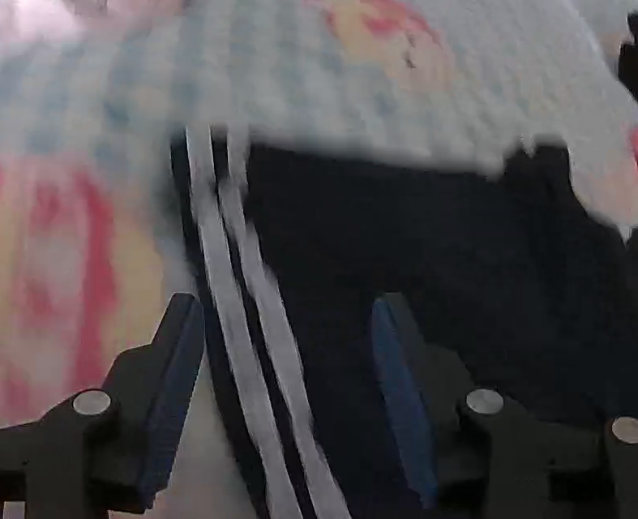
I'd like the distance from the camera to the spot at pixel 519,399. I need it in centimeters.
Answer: About 21.0 centimeters
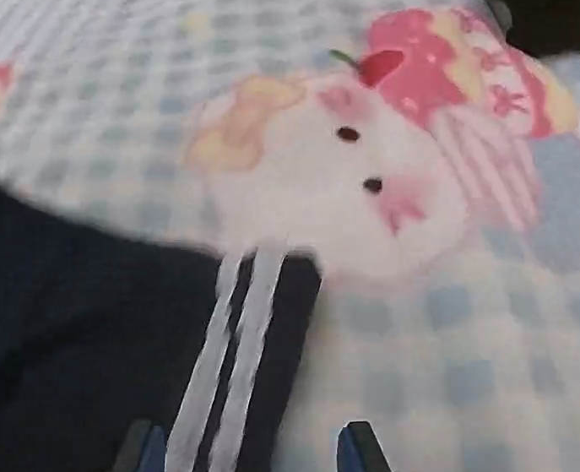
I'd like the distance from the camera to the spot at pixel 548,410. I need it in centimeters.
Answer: About 14.8 centimeters
